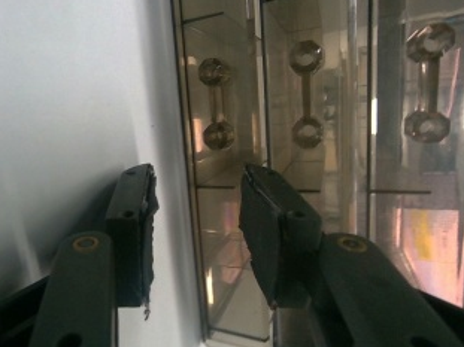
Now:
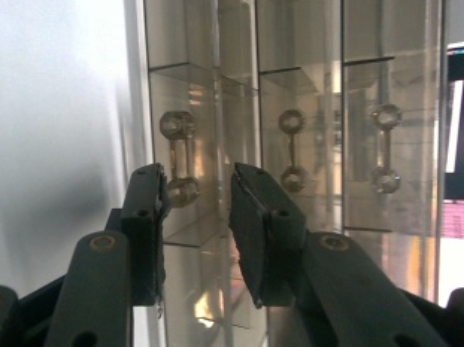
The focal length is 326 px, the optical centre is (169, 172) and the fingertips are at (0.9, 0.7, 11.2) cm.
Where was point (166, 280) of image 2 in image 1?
[154, 280]
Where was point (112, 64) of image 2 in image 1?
out of view
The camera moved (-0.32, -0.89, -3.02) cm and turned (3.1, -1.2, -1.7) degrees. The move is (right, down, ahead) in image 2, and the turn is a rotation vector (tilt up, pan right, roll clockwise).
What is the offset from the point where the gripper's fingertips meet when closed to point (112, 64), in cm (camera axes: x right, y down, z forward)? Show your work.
In image 1: out of view, so can't triangulate
Estimated depth ≈ 11.9 cm
Right of the camera = (x - centre x) × depth / focal length = (112 - 169) × 11.9 / 326 = -2.1 cm
Down from the camera = (y - centre y) × depth / focal length = (64 - 172) × 11.9 / 326 = -3.9 cm
Offset = (right, down, depth) - fingertips = (-2.1, -3.9, 11.9) - (0.9, 0.7, 11.2) = (-3.0, -4.6, 0.7) cm
Between the fingers? no
